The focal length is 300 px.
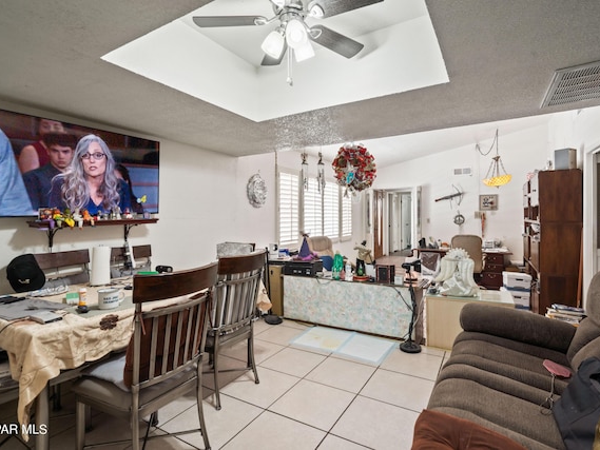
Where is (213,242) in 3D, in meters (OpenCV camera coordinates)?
(-1.17, 0.24, 4.18)

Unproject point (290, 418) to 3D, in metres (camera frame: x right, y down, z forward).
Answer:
(-0.06, 1.31, 2.05)

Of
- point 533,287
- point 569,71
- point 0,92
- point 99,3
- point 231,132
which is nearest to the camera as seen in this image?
point 99,3

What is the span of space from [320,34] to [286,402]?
2.50 meters

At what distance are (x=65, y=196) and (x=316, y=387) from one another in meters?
2.61

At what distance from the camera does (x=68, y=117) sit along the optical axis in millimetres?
2762

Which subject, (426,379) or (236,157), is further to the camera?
(236,157)

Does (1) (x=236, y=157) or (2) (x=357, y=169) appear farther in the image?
(1) (x=236, y=157)

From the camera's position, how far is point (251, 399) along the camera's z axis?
2.29 metres

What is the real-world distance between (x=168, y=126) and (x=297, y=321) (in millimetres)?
2711

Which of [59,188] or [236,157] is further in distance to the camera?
[236,157]

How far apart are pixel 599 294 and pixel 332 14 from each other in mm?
2139

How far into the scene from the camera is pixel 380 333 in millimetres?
3339

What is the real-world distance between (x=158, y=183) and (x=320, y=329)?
248 centimetres

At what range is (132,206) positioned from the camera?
3147mm

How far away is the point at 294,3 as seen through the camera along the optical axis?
5.51 ft

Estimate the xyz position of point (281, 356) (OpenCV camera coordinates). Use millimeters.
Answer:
(-180, 1286, 2972)

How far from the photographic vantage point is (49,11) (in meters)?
1.42

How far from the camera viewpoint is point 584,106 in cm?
248

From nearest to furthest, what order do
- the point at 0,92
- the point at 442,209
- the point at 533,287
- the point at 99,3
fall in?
1. the point at 99,3
2. the point at 0,92
3. the point at 533,287
4. the point at 442,209

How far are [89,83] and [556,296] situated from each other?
16.7 feet

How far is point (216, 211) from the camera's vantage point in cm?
421

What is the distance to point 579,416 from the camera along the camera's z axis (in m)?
1.09
